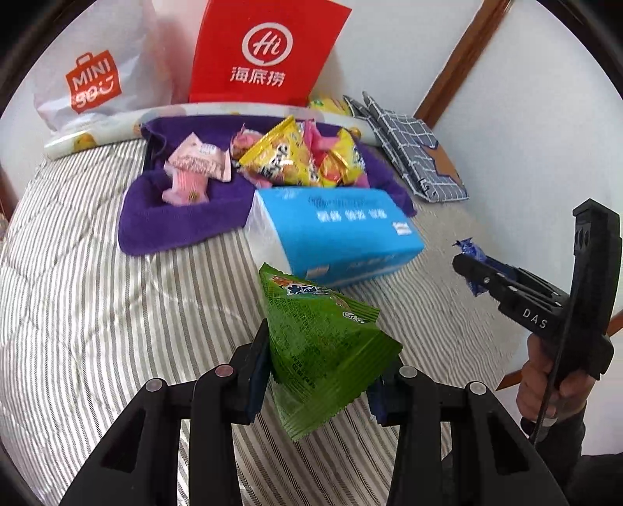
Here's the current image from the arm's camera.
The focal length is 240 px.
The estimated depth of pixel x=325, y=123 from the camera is 15.3 inches.
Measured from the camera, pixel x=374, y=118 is 18.0 inches away.
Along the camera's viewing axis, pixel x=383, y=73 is 19.0 inches out.
